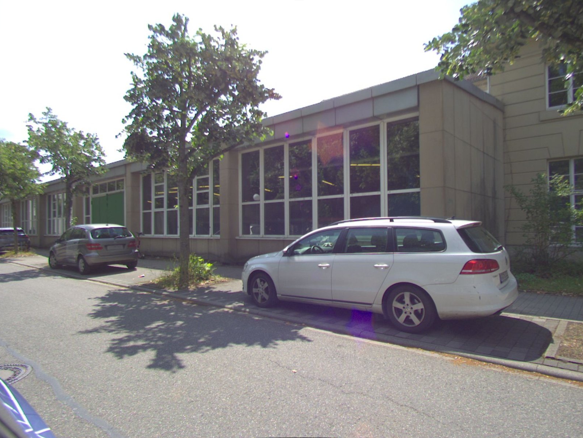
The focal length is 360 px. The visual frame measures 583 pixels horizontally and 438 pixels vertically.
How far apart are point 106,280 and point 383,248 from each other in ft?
27.0

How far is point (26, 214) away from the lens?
33185mm

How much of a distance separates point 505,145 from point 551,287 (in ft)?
23.5

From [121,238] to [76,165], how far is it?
4683 millimetres

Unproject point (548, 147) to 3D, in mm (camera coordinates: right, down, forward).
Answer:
(8392, -2258, 11595)

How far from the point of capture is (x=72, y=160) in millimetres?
16180

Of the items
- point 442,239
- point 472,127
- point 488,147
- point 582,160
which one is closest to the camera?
point 442,239

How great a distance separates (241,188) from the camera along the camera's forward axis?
13.4 m

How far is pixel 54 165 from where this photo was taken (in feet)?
49.1

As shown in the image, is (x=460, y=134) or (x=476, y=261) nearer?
(x=476, y=261)

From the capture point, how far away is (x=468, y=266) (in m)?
4.30

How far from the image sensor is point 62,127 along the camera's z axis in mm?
15069

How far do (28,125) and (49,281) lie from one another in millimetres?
8246

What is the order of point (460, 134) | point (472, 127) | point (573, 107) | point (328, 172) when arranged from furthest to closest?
point (328, 172), point (472, 127), point (460, 134), point (573, 107)

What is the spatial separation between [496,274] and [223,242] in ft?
33.4

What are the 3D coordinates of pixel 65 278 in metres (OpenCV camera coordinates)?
(-6.82, 1.74, 11.21)

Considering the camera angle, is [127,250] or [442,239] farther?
[127,250]

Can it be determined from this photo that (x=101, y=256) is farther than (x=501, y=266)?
Yes

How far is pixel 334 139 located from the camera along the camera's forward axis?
16.0 m

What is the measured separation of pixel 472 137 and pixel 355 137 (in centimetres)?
760

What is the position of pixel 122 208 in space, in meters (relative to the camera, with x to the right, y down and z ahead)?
(-9.01, -0.56, 19.75)

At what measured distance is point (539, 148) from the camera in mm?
11751

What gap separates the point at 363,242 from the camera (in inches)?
203
